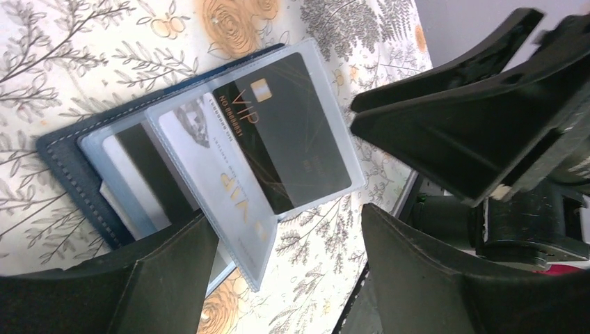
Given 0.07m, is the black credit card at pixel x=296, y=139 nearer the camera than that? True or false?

False.

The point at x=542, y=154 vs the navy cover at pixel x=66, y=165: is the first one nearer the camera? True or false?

False.

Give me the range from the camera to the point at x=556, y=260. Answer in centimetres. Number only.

27.0

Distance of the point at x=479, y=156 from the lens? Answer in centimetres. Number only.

16.0

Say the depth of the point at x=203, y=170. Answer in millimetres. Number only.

127

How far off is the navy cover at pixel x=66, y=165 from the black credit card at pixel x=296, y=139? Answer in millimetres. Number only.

105

